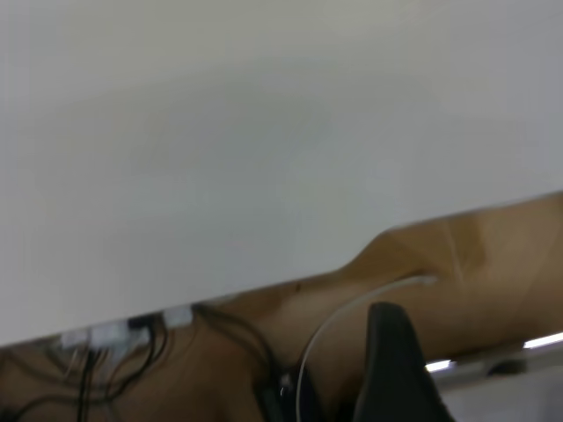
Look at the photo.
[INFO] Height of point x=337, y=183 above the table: 0 mm.
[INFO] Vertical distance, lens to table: 450 mm.
